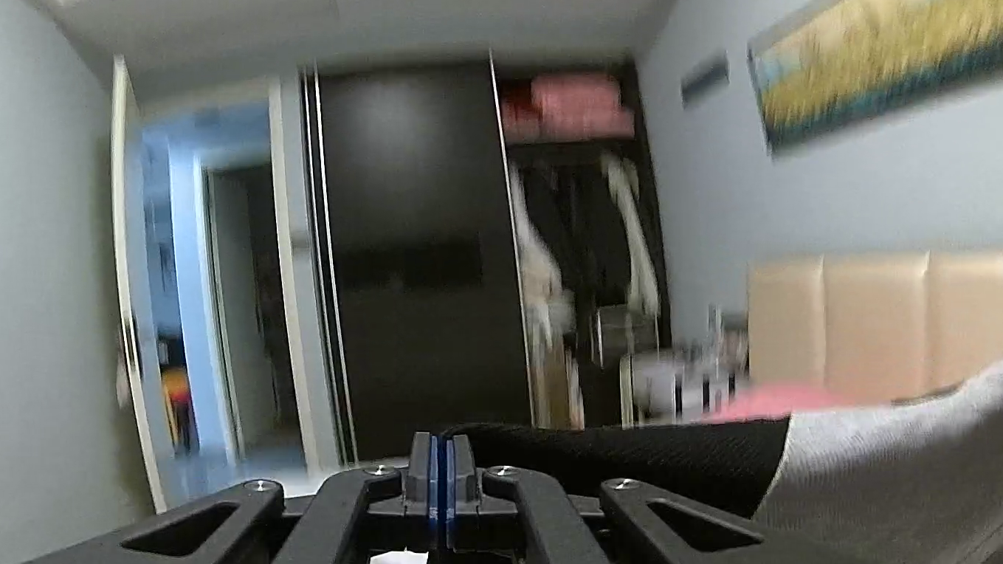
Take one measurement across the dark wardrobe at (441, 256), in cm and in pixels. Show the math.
True size ≈ 99.7 cm
Edges: (322, 269), (515, 248)
Apparent size = √((515 - 322)² + (269 - 248)²) = 194 px
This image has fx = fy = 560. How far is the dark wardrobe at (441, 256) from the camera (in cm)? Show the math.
Distance = focal length · true size / apparent size = 560 · 99.7 / 194 = 287.8 cm
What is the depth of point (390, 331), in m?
2.80
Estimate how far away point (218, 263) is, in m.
3.86
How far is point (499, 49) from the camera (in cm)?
288.2
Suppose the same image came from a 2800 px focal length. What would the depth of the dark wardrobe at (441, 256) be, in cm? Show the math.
Distance = focal length · true size / apparent size = 2800 · 99.7 / 194 = 1439.0 cm
